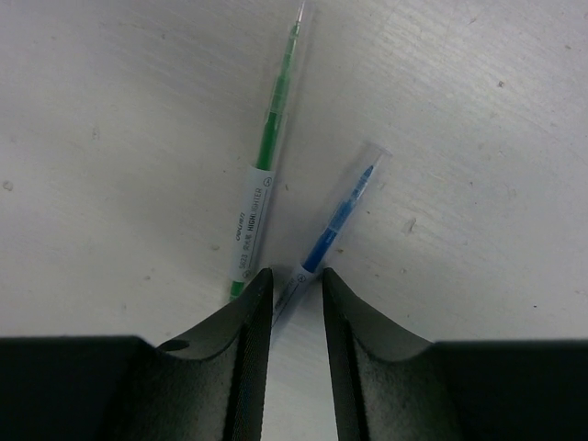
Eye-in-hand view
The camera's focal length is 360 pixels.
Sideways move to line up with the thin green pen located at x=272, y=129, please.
8 mm left
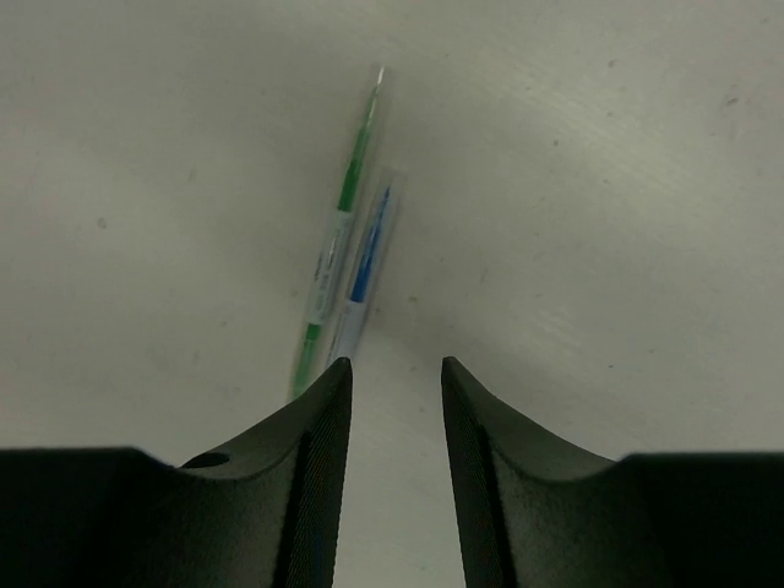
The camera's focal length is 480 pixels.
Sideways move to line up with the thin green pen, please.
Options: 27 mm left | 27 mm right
27 mm left
